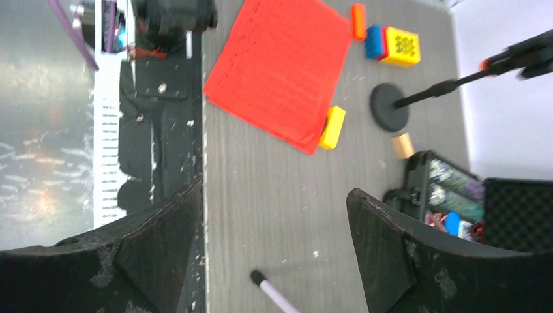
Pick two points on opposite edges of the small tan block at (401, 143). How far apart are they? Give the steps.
True size ≈ 5.0 cm
Edges: (399, 135), (407, 157)
Size in the image = √((407 - 399)² + (157 - 135)²) = 23 px
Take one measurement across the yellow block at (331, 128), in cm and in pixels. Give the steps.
True size ≈ 8.3 cm
Edges: (326, 149), (338, 107)
Size in the image = √((338 - 326)² + (149 - 107)²) = 44 px
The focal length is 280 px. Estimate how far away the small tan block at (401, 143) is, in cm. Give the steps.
Depth = focal length × true size / size in the image = 280 × 5.0 / 23 = 60.9 cm
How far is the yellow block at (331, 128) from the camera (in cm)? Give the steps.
Depth = focal length × true size / size in the image = 280 × 8.3 / 44 = 52.8 cm
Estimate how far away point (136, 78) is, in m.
0.389
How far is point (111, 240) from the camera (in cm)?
7.2
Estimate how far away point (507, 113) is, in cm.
68.9
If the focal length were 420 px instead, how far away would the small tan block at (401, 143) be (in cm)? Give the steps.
Depth = focal length × true size / size in the image = 420 × 5.0 / 23 = 91.3 cm
